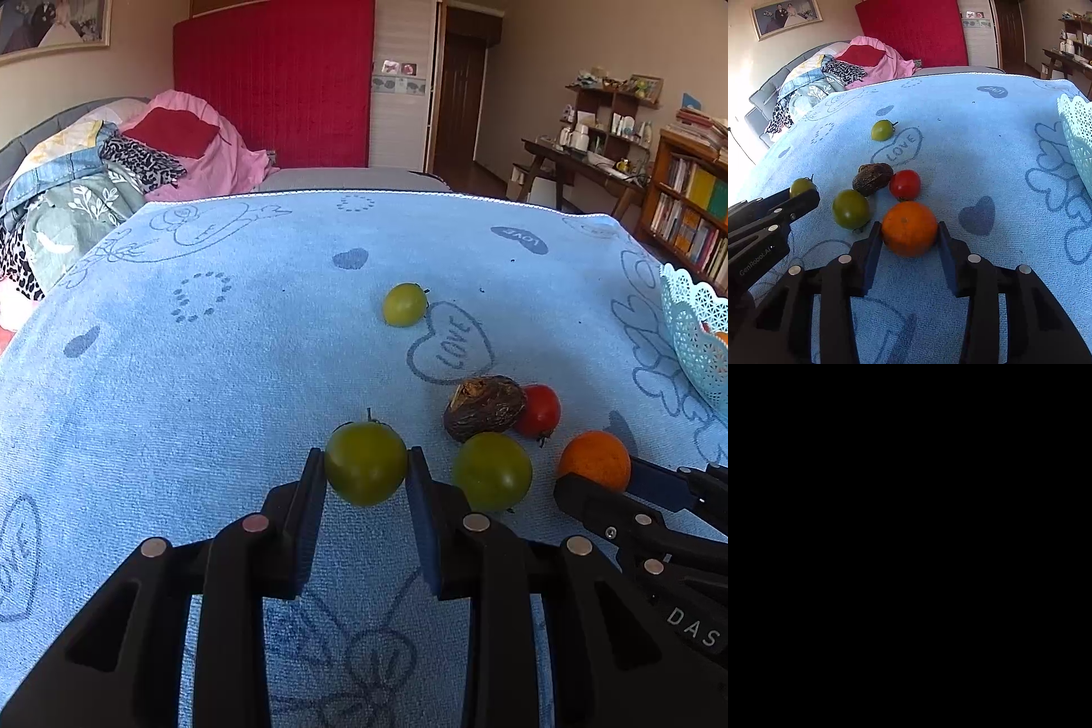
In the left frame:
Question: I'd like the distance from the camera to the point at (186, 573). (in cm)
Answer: approximately 6.3 cm

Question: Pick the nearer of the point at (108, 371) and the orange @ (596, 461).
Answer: the orange @ (596, 461)

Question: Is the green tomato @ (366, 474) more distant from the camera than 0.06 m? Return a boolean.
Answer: true

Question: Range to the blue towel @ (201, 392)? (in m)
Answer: approximately 0.176 m

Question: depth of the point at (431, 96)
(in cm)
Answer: approximately 245.5 cm

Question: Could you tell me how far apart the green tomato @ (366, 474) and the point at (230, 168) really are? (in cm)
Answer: approximately 172.9 cm

